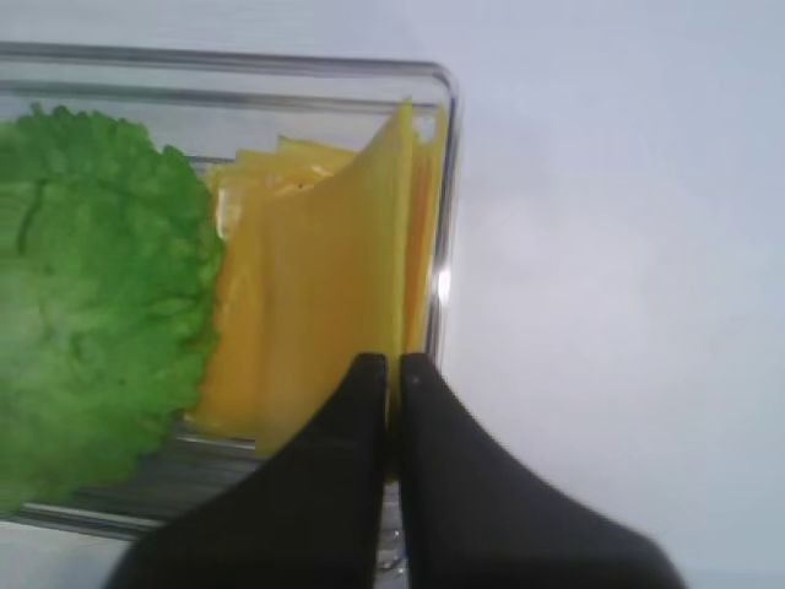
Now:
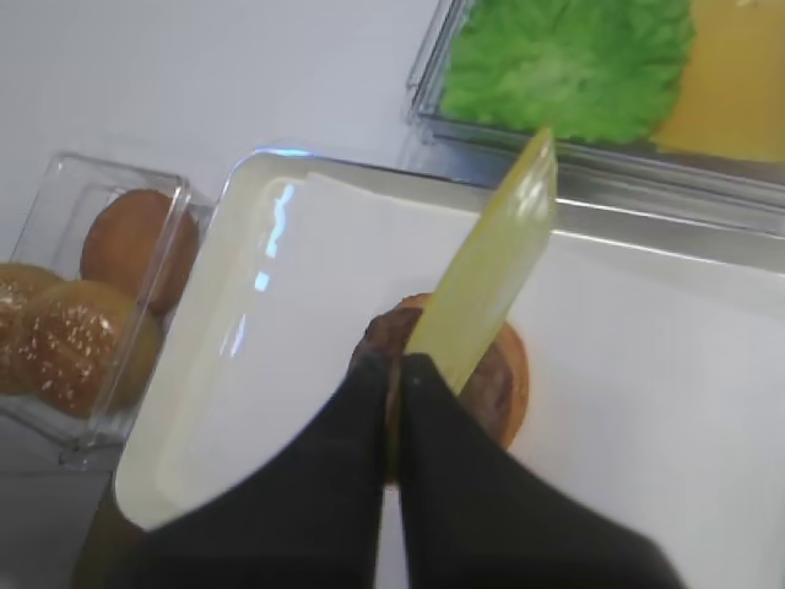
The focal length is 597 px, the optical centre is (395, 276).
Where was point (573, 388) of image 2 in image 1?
out of view
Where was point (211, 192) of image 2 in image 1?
out of view
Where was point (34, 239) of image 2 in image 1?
out of view
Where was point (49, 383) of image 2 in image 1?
out of view
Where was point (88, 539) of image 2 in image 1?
out of view
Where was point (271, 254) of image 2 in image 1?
out of view
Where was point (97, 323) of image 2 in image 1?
out of view
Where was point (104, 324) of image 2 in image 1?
out of view
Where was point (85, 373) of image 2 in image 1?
out of view
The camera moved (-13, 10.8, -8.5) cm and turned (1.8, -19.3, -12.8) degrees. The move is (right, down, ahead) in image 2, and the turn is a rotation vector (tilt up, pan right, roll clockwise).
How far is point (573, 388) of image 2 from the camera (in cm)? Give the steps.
In image 1: out of view, so can't triangulate
Depth ≈ 30.5 cm
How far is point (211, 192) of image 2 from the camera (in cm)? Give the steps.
In image 1: out of view, so can't triangulate
Depth ≈ 43.7 cm
